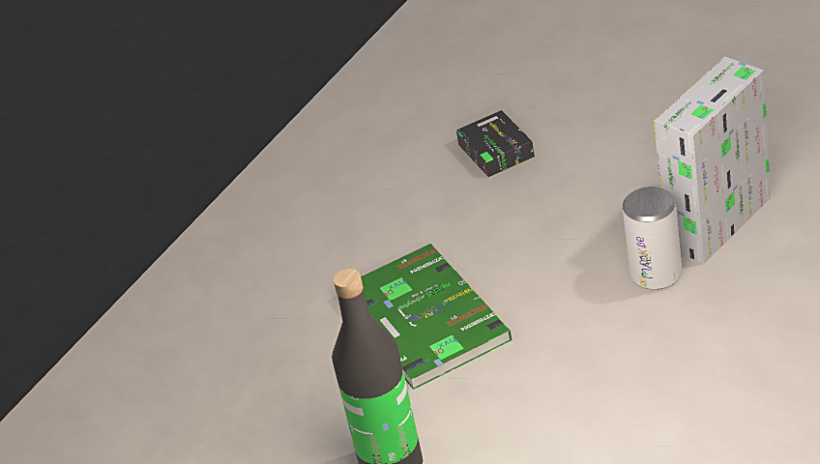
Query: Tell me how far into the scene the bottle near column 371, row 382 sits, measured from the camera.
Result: 7.4 ft
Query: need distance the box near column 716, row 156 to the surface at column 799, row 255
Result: 0.6 ft
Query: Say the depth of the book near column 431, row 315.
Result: 8.4 ft
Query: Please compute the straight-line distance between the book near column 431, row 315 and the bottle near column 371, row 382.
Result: 1.0 ft
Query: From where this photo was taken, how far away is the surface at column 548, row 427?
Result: 7.9 ft
